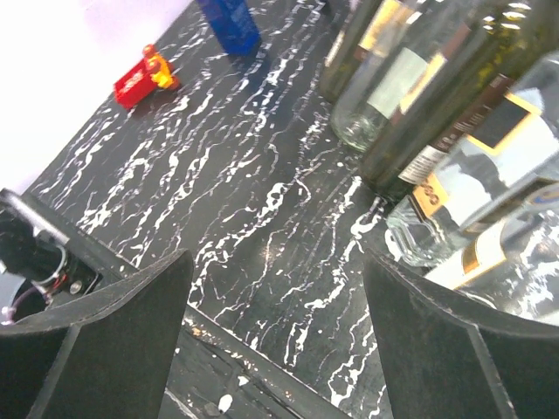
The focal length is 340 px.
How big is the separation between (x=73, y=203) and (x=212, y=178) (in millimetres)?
292

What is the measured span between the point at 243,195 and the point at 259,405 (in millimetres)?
268

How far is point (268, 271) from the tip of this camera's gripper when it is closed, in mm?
278

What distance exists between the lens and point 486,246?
23.3 cm

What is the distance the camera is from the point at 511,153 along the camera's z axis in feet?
0.797

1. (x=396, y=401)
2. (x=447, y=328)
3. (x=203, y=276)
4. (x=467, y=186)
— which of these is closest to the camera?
(x=447, y=328)

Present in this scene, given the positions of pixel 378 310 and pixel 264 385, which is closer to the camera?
pixel 378 310

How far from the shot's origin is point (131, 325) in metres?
0.090

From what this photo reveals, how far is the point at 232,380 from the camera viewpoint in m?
0.375

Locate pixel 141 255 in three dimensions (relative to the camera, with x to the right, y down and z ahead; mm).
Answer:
(-205, 63, 507)

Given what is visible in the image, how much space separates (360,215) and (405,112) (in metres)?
0.135

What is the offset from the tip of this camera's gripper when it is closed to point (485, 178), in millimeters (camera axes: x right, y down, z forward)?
(160, -46, 113)

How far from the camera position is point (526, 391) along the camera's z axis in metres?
0.056

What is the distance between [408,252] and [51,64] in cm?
79.1

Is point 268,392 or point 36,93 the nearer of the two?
point 268,392

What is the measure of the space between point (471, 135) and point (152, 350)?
276mm

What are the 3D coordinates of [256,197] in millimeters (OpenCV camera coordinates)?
(-33, -22, 484)

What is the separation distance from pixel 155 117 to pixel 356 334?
1.803 feet

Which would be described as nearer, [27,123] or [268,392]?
[268,392]

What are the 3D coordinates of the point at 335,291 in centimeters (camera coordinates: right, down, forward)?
(6.2, 8.7, 38.1)

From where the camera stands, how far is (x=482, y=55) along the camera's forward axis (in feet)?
0.879

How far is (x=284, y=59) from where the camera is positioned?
2.014 ft

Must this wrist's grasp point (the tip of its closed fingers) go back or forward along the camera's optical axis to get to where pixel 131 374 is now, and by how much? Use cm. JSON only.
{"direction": "back", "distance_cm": 5.9}

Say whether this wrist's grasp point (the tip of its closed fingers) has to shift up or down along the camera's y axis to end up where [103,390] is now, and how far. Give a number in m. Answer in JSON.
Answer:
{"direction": "down", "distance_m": 0.020}

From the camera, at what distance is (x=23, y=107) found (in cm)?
69.4

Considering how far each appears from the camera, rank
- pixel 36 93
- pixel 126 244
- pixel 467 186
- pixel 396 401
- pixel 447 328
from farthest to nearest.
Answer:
1. pixel 36 93
2. pixel 126 244
3. pixel 467 186
4. pixel 396 401
5. pixel 447 328

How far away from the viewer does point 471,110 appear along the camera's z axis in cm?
28.8
